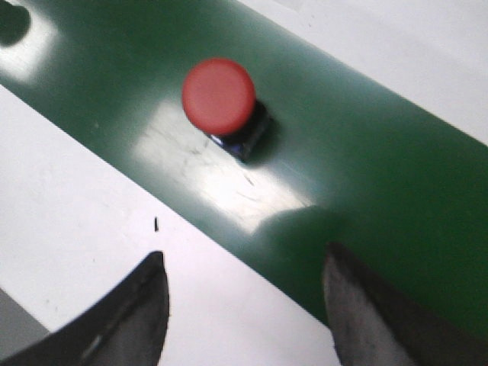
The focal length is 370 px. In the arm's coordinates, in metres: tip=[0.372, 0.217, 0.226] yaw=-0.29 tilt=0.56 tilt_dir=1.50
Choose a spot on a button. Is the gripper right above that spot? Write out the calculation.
Button: at (219, 91)
Where the gripper would land: (277, 259)
Error right in the image ≈ -0.013 m
Error up in the image ≈ 0.069 m
Image right, in the arm's axes = (cos(yaw), sin(yaw)) = (cos(-0.29), sin(-0.29)) = (0.958, -0.286)
Image up, in the arm's axes = (-sin(yaw), cos(yaw)) = (0.286, 0.958)
Move = error right × image right + error up × image up = -0.013 × (0.958, -0.286) + 0.069 × (0.286, 0.958) = (0.007, 0.070) m
Target = tip + move = (0.372, 0.217) + (0.007, 0.070) = (0.379, 0.287) m
Distance to move = √(0.007² + 0.070²) = 0.070 m
Lined up (within 0.02 m)? 0.070 ≥ 0.02, so no
